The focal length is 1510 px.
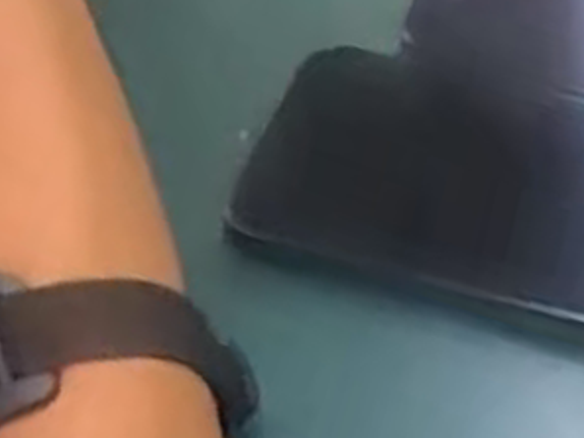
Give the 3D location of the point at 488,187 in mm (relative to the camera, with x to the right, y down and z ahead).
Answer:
(58, -9, 442)

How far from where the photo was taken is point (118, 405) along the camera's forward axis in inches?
13.85

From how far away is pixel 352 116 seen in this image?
45.6cm

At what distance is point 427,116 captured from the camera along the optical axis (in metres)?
0.453

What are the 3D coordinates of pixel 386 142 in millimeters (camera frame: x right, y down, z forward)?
(28, -23, 451)

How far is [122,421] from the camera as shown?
35.3 cm

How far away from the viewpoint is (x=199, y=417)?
1.190ft

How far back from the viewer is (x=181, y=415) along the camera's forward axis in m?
0.360

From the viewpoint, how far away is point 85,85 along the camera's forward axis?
1.307ft

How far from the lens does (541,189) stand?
44.0 centimetres

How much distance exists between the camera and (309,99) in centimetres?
45.9
